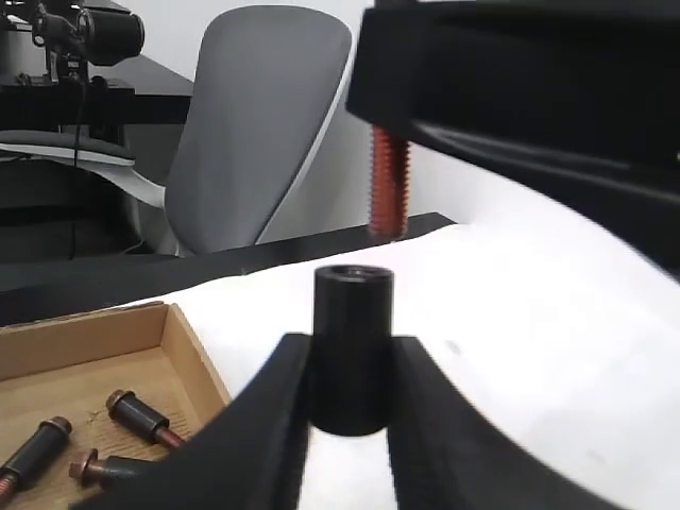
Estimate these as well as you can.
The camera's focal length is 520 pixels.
Less than 80 inches between the lens and the grey chair at (256, 106)? (Y/N)
=> Y.
How far off is the point at (647, 478) from whoever took this picture? A rough figure will do. Say it as you would aloud.
=> Fifteen inches.
How far do you reckon the cardboard box at (183, 342) is from the grey chair at (256, 106)? A rough figure will do. Say it as you would aloud.
=> Twenty-two inches.
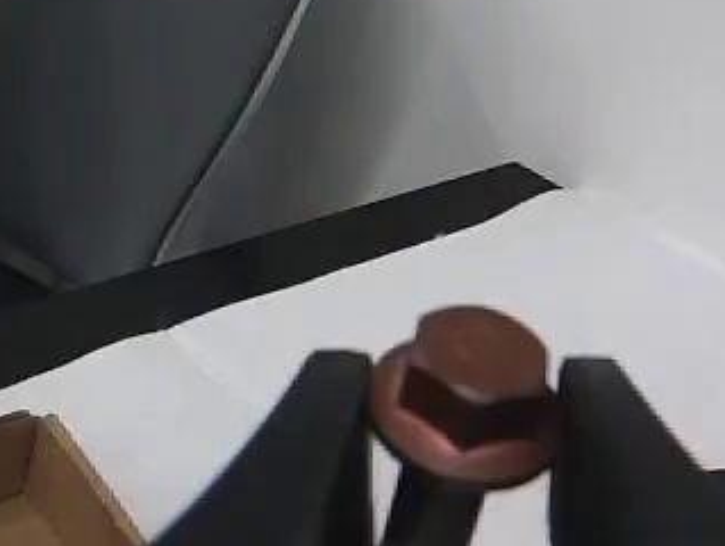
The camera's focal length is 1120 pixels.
Less than 2 inches between the lens and the point at (553, 456)? (Y/N)
=> N.
How far off is the point at (307, 155) from whoever took this picture? A rough figure will do. Say it as you would aloud.
=> Forty-four inches.
How far do you reckon the point at (562, 305) is from the point at (553, 456)? A rough figure will do. Say it as you would aloud.
=> Twenty-four inches.
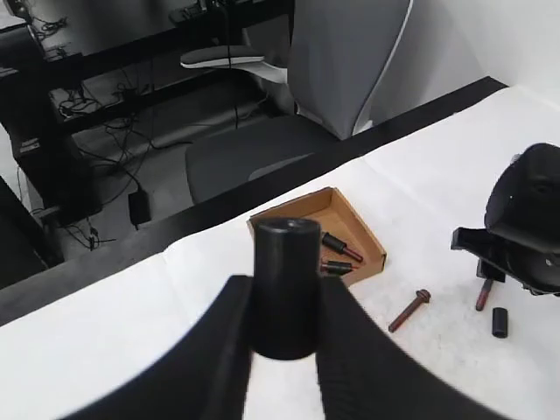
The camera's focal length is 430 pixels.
Less than 2 inches between the lens and the held sleeve at (285, 263)? (Y/N)
=> N.
How far off is the point at (305, 101) from whoever took this picture? A rough figure will do. Say it as you would aloud.
=> Fifty-one inches.
How far do you reckon the held sleeve at (285, 263) is from the point at (85, 122)? A rough figure will do. Say it as you would aloud.
=> Eighty-seven inches.
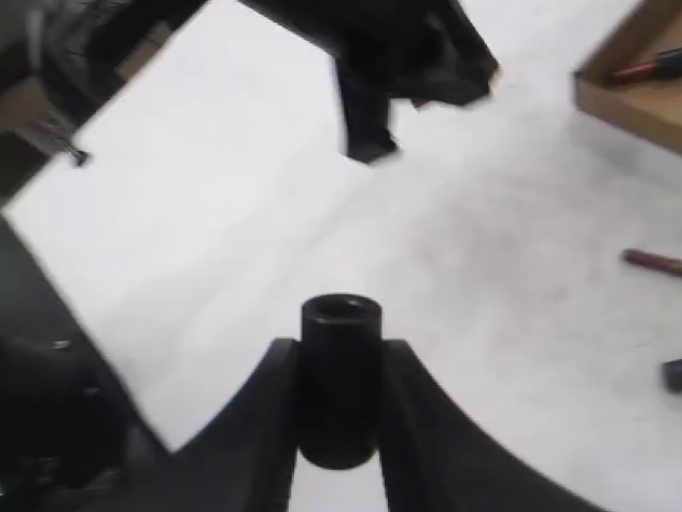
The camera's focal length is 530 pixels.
Less than 20 inches between the lens and the point at (457, 328)? (Y/N)
=> Y.
How far off is the black sleeve at (339, 320) from whoever took this picture? A rough figure will do. Say it as you would aloud.
=> Four inches.
How far do you reckon the point at (457, 328) is from the black sleeve at (339, 320)? A rough figure will do. Say it as you would aloud.
=> Eleven inches.
